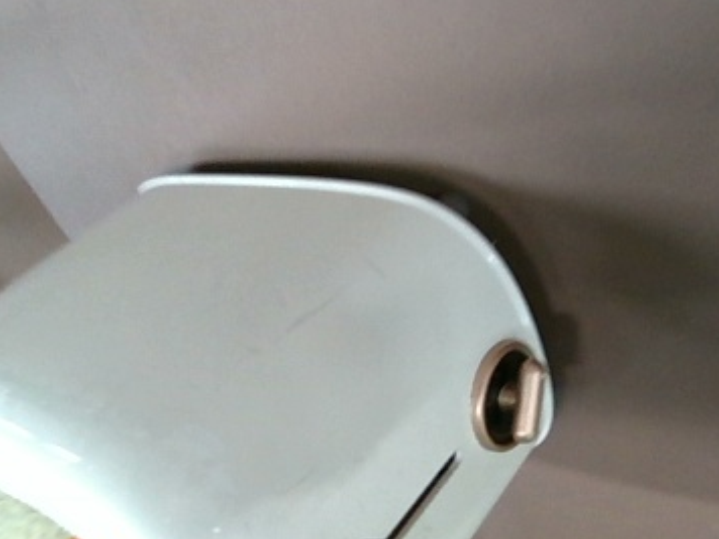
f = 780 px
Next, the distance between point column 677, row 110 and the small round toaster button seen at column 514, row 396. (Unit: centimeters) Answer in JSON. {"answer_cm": 11.0}
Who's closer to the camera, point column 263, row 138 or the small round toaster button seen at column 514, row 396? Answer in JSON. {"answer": "small round toaster button seen at column 514, row 396"}
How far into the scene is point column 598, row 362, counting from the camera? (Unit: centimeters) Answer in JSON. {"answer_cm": 29.4}
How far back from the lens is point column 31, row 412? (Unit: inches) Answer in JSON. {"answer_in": 9.6}
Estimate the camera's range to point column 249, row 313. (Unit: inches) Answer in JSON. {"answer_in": 9.9}
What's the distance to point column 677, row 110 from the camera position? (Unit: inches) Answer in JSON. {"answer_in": 8.4}
